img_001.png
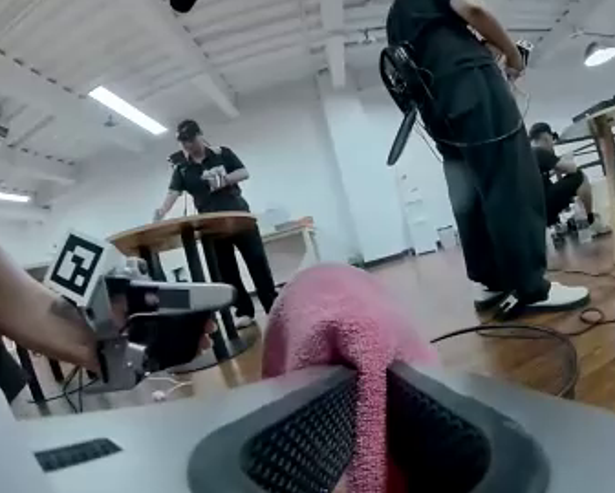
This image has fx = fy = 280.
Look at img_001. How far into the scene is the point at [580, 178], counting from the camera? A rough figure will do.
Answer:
137 centimetres
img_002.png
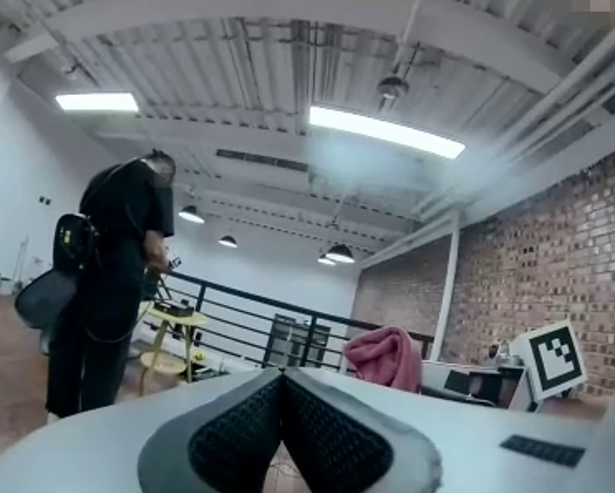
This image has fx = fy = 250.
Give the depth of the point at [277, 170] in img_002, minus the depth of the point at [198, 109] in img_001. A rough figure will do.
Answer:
-74 centimetres
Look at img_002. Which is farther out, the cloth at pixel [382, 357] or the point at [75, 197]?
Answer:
the point at [75, 197]
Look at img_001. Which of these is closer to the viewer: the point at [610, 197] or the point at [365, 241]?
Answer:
the point at [610, 197]
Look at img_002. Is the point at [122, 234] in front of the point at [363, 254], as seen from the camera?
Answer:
yes
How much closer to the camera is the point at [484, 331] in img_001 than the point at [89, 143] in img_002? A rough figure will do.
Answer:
232 centimetres
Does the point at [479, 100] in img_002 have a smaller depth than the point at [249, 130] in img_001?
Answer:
yes
